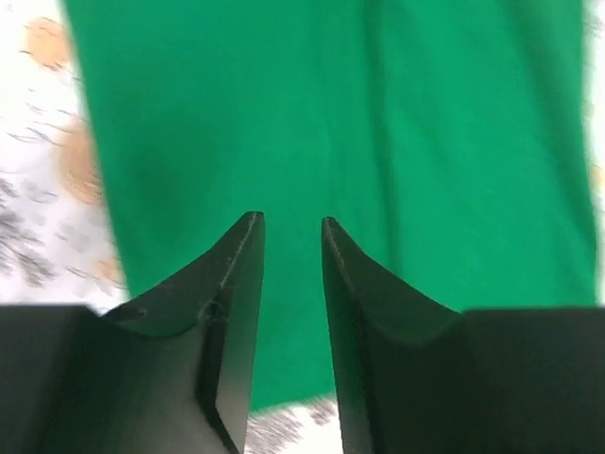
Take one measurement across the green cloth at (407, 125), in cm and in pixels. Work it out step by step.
Real span ≈ 23.2 cm
Endpoints: (96, 140), (581, 118)
Span in the image = √((581 − 96)² + (140 − 118)²) = 485 px
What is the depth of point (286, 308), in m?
0.246
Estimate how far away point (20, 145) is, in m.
0.204
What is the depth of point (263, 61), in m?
0.206
